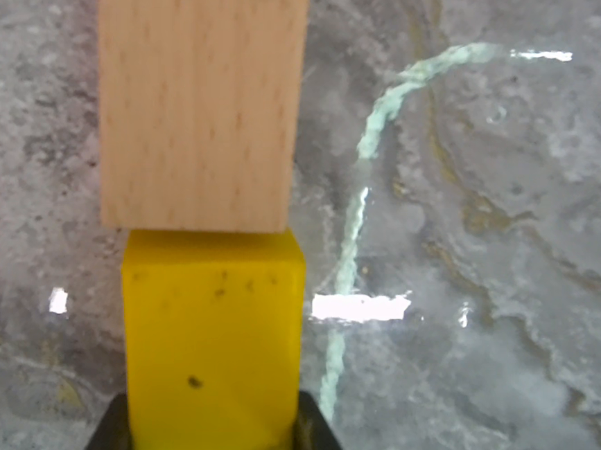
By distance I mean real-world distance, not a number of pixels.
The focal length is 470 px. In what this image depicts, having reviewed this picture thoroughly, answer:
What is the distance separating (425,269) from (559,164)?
31mm

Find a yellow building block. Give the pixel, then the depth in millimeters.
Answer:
[212,353], 79 millimeters

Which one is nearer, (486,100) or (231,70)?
(231,70)

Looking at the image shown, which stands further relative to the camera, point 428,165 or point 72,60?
point 428,165

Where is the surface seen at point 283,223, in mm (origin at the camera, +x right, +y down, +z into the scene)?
(-3, -1, 75)

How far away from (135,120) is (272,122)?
0.020 metres

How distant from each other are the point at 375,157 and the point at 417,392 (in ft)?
0.171

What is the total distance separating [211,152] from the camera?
0.067 meters

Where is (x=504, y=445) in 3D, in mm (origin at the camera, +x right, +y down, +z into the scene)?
(44, 45, 125)

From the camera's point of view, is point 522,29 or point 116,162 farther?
point 522,29

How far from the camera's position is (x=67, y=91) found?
0.235 ft

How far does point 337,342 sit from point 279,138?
50 mm

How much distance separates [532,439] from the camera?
12.6cm

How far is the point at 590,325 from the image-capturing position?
0.116 m

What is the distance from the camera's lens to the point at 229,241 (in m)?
0.077

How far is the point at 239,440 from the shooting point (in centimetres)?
8.6

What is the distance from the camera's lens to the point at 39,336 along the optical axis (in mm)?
89

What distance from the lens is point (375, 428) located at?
0.379 ft
